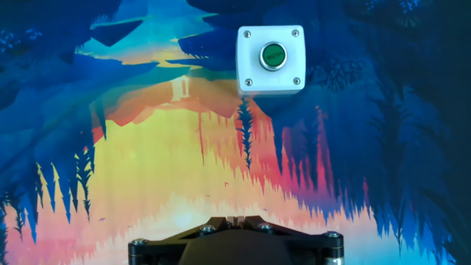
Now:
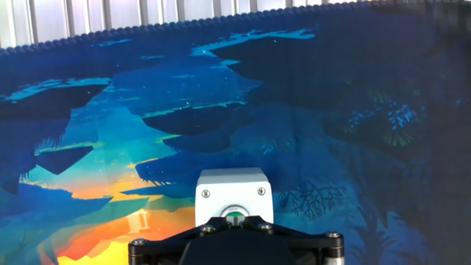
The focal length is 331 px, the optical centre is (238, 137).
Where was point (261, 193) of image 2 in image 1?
[295, 35]
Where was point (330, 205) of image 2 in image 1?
[351, 79]
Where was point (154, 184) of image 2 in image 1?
[194, 57]
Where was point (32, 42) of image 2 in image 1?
out of view
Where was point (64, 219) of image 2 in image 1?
[113, 87]
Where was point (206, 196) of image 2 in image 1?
[247, 36]
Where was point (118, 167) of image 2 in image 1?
[164, 39]
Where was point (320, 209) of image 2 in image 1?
[342, 83]
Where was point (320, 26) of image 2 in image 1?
out of view
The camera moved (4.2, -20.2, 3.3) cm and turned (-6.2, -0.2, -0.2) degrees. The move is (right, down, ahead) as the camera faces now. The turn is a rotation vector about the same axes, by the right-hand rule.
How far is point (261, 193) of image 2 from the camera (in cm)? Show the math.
Same point in image 1: (295, 35)
Lens distortion: small
Without the rotation = (295, 35) rotated by (6.2, 0.2, 0.2) degrees = (299, -6)
Parallax in y = -6 − 193 = -199 px
Pixels from centre = -6 − 137 = -143 px
Depth = (focal length × move down − pixels from centre × move ahead) / parallax = (331 × (-20.2) − (-143) × 3.3) / (-199) = (-6686.2 − (-471.9)) / (-199) = -6214.3 / (-199) = 31.2 cm
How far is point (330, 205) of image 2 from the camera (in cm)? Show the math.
Same point in image 1: (351, 79)
Lens distortion: small
Without the rotation = (351, 79) rotated by (6.2, 0.2, 0.2) degrees = (355, 42)
Parallax in y = 42 − 205 = -163 px
Pixels from centre = 42 − 137 = -95 px
Depth = (focal length × move down − pixels from centre × move ahead) / parallax = (331 × (-20.2) − (-95) × 3.3) / (-163) = (-6686.2 − (-313.5)) / (-163) = -6372.7 / (-163) = 39.1 cm
